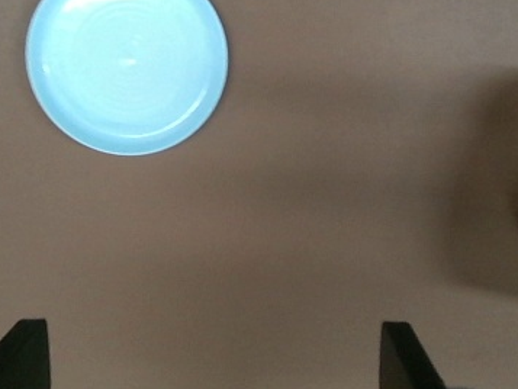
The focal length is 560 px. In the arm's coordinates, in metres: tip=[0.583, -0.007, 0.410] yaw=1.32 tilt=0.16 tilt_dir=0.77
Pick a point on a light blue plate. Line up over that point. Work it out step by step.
Light blue plate: at (126, 54)
Spot straight below the gripper: (183, 136)
Gap right in the picture ≈ -0.051 m
Gap up in the picture ≈ 0.081 m
Picture right, in the arm's axes = (cos(yaw), sin(yaw)) = (cos(1.32), sin(1.32)) = (0.248, 0.969)
Picture up, in the arm's axes = (-sin(yaw), cos(yaw)) = (-0.969, 0.248)
Move = gap right × picture right + gap up × picture up = -0.051 × (0.248, 0.969) + 0.081 × (-0.969, 0.248) = (-0.091, -0.029) m
New position = tip + move = (0.583, -0.007) + (-0.091, -0.029) = (0.492, -0.036) m
Length of the move = √((-0.091)² + (-0.029)²) = 0.096 m
Already lined up (within 0.02 m)? 0.096 ≥ 0.02, so no
